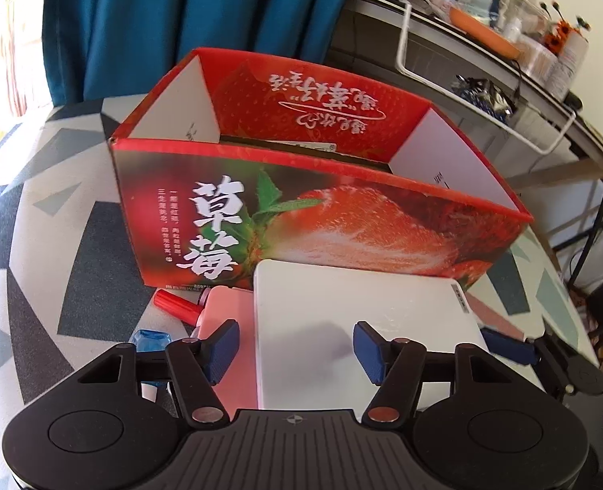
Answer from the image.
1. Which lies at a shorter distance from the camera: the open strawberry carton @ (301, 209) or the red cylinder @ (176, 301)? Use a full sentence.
Comparing the open strawberry carton @ (301, 209) with the red cylinder @ (176, 301), the nearer to the camera is the open strawberry carton.
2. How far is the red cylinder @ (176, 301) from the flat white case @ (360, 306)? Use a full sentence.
From the red cylinder @ (176, 301) to the flat white case @ (360, 306) it is 12.7 centimeters.
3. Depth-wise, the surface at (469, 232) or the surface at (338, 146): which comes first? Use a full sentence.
Measured from the camera, the closer of the surface at (469, 232) and the surface at (338, 146) is the surface at (469, 232).
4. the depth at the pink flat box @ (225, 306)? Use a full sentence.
The distance from the camera to the pink flat box @ (225, 306) is 17.7 centimeters.
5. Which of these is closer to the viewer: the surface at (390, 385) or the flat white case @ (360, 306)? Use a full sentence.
Of the two, the surface at (390, 385) and the flat white case @ (360, 306), the one nearest the camera is the surface at (390, 385).
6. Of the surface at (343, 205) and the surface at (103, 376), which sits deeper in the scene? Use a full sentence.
Out of the surface at (343, 205) and the surface at (103, 376), the one further from the camera is the surface at (343, 205).
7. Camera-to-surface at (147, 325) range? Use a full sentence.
The z-distance from the camera to the surface at (147, 325) is 19.4 centimeters.
